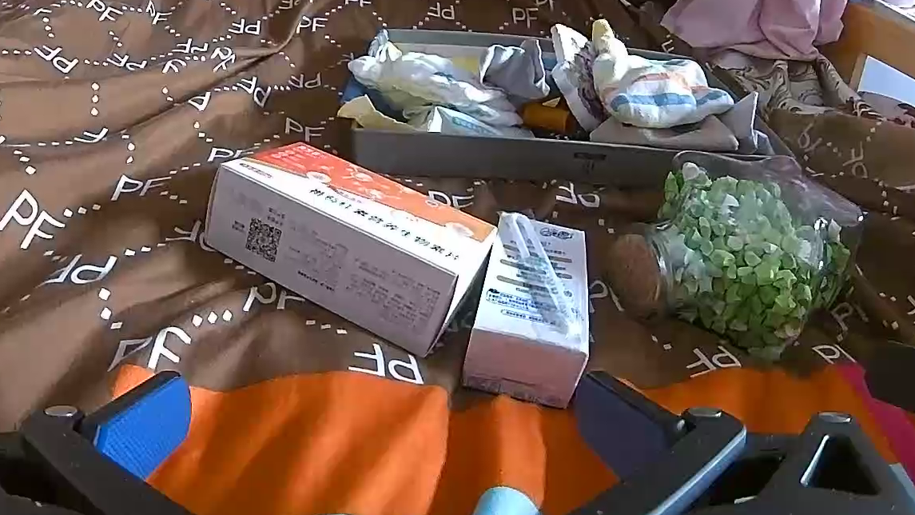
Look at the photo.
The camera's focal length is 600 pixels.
- Would a ruler show the smaller white box located at (525, 354) as wider than 100 mm? Return a boolean.
- False
- which is nearer, the smaller white box located at (525, 354) or the shallow grey box located at (391, 153)
- Closer: the smaller white box
